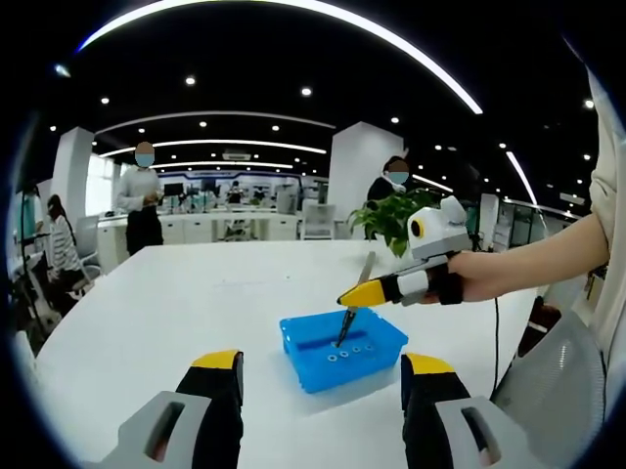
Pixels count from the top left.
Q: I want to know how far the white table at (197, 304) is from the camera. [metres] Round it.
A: 0.40
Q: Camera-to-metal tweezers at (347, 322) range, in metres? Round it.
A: 0.23
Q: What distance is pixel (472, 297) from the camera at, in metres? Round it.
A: 0.21
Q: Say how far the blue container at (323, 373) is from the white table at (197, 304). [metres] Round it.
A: 0.34
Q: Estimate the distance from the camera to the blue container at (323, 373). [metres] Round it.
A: 0.22
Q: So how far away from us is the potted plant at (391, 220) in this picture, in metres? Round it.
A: 0.75
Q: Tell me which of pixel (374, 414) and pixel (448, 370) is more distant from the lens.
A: pixel (374, 414)
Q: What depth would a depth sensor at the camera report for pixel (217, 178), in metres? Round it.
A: 4.60
